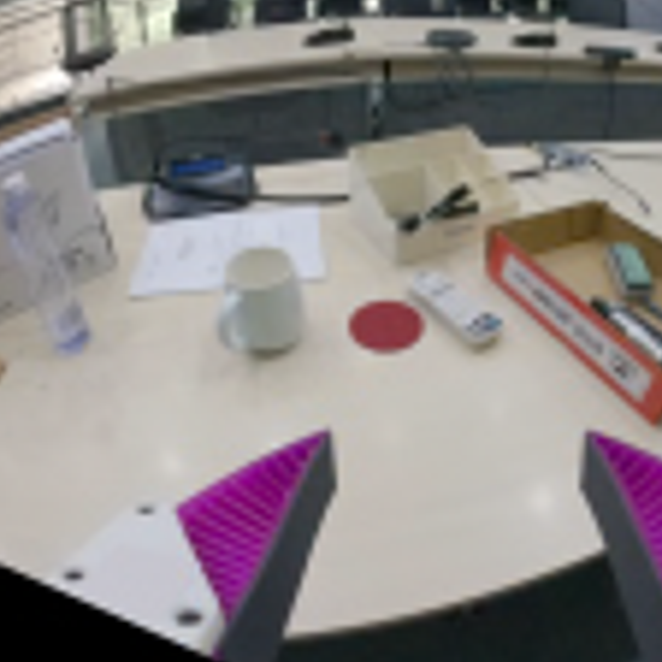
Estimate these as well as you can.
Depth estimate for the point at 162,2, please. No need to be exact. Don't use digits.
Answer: Thirteen feet.
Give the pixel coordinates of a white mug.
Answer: 268,298
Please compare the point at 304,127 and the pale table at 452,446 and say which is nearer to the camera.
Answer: The pale table at 452,446.
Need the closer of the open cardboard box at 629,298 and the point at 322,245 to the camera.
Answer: The open cardboard box at 629,298.
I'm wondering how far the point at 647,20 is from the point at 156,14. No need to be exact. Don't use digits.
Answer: Fifteen feet.
